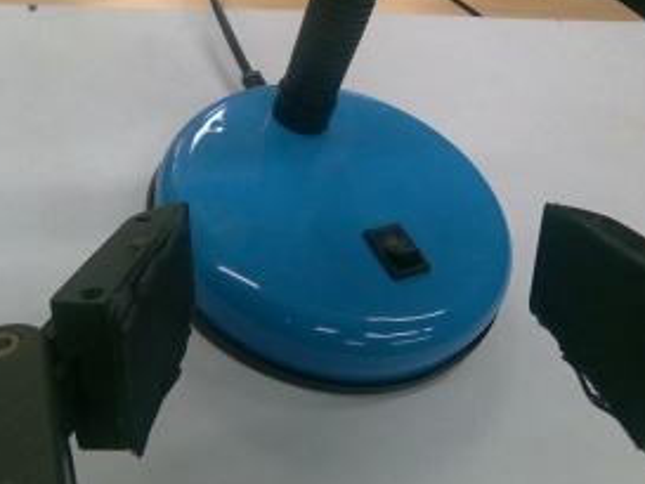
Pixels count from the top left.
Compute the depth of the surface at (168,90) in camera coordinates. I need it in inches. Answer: 9.7
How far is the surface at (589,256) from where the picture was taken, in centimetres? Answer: 8.7
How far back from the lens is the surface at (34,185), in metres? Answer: 0.188
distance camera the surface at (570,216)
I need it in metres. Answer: 0.093
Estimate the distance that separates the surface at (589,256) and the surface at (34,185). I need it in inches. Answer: 7.2
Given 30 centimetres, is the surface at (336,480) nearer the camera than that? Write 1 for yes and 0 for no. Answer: 1
